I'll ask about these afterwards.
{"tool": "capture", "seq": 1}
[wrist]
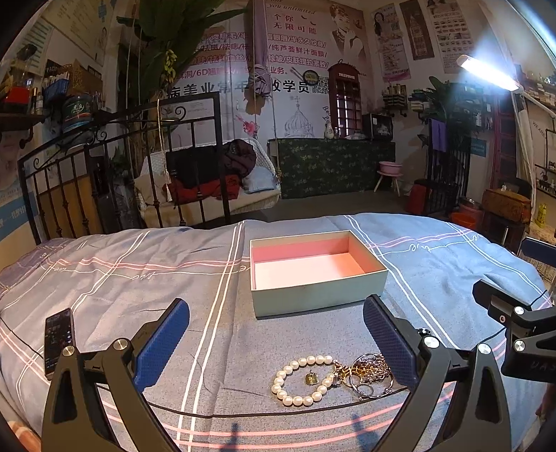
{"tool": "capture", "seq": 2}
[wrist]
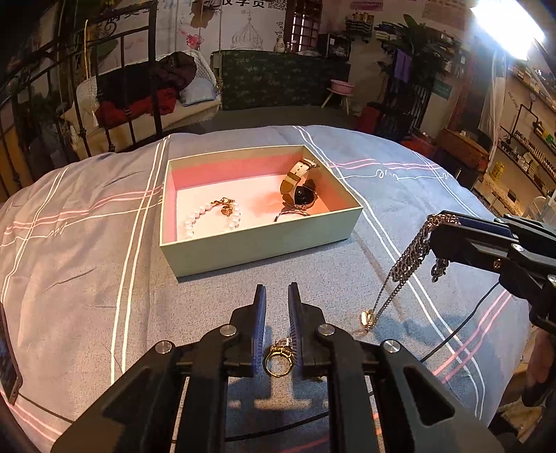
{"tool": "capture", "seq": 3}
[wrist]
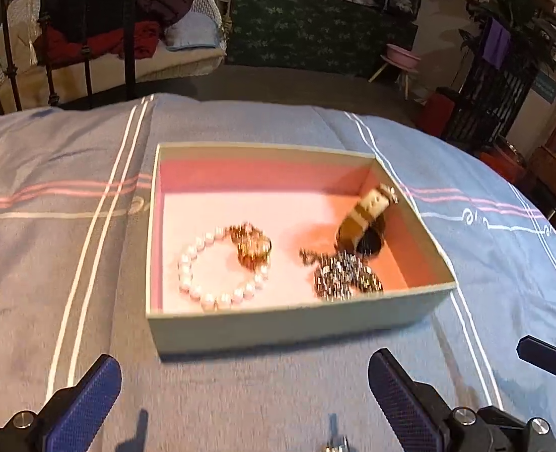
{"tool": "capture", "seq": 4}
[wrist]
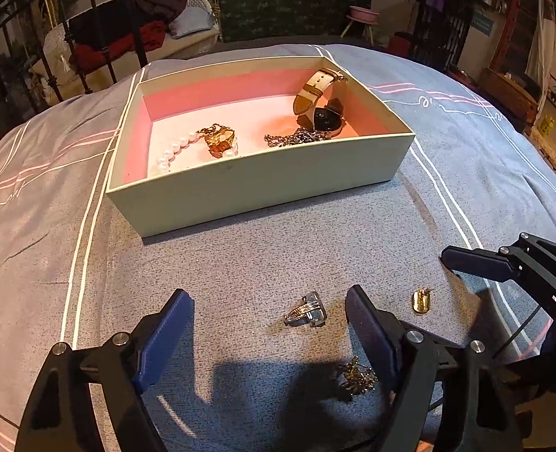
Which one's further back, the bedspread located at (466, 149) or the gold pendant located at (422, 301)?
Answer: the bedspread
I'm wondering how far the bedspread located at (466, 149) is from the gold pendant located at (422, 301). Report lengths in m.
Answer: 0.22 m
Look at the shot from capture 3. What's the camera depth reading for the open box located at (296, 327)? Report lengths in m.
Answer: 0.17 m
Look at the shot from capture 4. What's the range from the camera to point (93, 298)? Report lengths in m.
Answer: 0.12 m
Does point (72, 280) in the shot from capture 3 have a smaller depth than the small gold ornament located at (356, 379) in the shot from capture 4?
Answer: no
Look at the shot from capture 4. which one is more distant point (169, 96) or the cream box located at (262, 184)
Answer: point (169, 96)
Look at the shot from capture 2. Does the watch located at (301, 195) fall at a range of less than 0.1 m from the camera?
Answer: no
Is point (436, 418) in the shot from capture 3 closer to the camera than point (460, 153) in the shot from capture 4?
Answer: yes
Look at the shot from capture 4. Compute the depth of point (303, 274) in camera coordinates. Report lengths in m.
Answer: 0.13 m
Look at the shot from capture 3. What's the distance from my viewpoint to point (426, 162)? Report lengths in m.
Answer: 0.41 m
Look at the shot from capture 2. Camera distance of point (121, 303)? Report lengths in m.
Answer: 0.17 m
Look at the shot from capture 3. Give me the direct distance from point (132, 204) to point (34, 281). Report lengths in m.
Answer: 0.11 m
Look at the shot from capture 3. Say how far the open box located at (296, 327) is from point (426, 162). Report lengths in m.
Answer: 0.35 m
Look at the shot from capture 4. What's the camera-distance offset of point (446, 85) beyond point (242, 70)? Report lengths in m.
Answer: 0.12 m
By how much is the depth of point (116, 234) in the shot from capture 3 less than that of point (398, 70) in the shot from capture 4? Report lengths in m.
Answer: 0.09 m
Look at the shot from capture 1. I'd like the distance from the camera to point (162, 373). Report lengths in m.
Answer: 0.19 m
